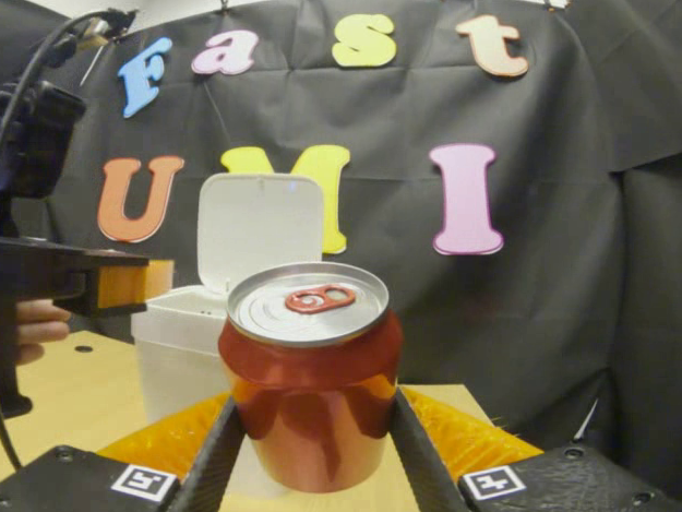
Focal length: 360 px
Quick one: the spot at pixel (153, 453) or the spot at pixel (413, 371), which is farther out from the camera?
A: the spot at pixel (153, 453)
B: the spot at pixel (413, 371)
B
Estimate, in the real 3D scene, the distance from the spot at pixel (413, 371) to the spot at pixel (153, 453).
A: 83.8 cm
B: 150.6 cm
A
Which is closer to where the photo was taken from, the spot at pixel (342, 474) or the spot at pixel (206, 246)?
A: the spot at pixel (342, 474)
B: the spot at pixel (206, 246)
A
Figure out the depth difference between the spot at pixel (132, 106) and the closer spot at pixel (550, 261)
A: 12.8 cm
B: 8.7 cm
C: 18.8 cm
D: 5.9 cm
C
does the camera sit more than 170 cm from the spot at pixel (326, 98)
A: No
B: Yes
A
